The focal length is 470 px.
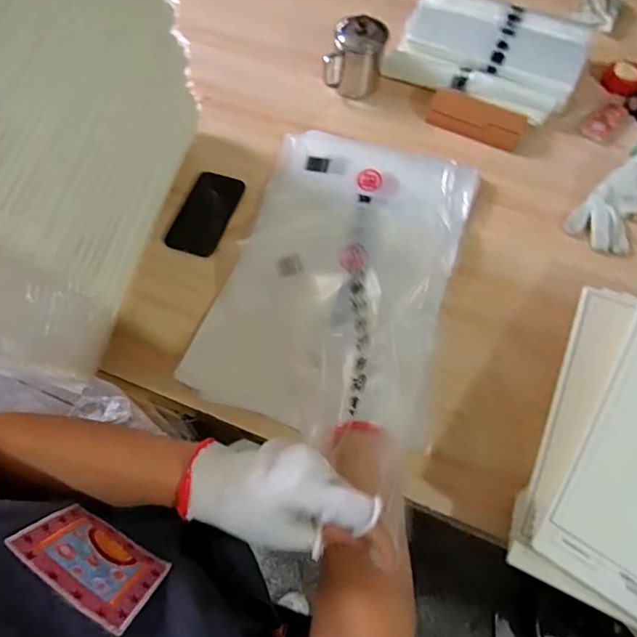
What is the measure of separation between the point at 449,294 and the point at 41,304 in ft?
1.658

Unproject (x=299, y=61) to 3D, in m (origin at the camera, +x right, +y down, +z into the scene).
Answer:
(-0.038, -0.477, 0.915)

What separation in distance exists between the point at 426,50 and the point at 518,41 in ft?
0.500

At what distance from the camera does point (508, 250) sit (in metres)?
0.729

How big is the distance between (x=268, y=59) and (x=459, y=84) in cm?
35.7

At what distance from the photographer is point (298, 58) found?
919 millimetres

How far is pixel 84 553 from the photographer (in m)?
0.270

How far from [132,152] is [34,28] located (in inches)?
7.28

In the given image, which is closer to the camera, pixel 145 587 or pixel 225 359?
pixel 145 587

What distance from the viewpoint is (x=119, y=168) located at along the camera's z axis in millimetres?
538

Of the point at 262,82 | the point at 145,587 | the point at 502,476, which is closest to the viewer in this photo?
the point at 145,587

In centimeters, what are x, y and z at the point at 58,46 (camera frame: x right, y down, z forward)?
(-22.0, -22.9, 40.2)

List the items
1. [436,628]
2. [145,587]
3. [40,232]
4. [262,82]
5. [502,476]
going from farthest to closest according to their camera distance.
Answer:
[436,628]
[262,82]
[502,476]
[40,232]
[145,587]

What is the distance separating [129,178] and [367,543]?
0.476 meters

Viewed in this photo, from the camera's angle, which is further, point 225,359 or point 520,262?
point 520,262

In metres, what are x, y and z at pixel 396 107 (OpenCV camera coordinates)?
(0.135, -0.367, 0.866)

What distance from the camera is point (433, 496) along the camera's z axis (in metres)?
0.550

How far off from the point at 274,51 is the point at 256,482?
888 mm

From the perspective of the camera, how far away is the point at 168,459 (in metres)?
0.345

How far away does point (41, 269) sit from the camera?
0.421 meters

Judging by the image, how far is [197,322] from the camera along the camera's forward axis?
63.8 centimetres

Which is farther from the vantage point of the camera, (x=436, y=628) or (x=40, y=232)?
(x=436, y=628)

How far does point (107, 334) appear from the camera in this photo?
601 mm
